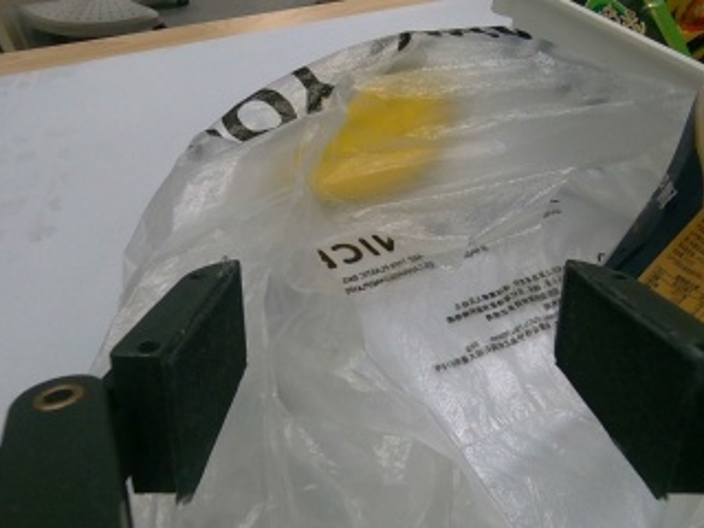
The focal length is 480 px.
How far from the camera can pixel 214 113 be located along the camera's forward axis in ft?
1.05

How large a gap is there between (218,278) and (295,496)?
10.1 centimetres

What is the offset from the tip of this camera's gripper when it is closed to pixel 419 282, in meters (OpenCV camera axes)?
(0.022, 0.001, 0.115)

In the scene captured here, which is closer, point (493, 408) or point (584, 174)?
point (493, 408)

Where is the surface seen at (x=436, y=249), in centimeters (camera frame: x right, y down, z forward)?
(4.3, -0.7, 24.3)

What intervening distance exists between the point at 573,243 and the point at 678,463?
0.20 metres

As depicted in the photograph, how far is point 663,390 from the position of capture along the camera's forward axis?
72mm

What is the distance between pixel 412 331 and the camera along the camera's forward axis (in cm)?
21.0

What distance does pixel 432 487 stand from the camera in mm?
163

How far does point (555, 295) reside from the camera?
227 mm

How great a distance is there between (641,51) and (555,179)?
7.6 centimetres

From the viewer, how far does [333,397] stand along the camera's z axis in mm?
183

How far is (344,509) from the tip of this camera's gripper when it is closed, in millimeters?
86

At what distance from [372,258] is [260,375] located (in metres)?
0.08

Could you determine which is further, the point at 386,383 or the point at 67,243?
the point at 67,243

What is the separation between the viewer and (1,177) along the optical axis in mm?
265

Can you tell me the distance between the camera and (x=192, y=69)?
36.0 cm

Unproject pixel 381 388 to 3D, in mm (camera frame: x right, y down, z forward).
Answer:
(12, 49, 188)

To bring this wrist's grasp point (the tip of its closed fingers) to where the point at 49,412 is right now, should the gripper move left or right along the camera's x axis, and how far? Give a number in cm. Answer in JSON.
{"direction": "left", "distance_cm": 4.7}

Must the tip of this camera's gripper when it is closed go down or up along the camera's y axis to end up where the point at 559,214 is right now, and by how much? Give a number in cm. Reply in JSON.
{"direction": "up", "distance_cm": 3.5}

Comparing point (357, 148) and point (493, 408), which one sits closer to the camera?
point (493, 408)

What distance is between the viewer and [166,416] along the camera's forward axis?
64 mm

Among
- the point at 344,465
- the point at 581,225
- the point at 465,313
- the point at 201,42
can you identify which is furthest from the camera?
the point at 201,42

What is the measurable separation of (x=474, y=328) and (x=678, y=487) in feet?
0.47

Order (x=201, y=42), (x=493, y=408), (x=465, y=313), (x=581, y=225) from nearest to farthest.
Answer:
1. (x=493, y=408)
2. (x=465, y=313)
3. (x=581, y=225)
4. (x=201, y=42)

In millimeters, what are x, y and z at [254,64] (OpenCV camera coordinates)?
(-76, -154, 368)

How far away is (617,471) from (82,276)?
0.780 feet
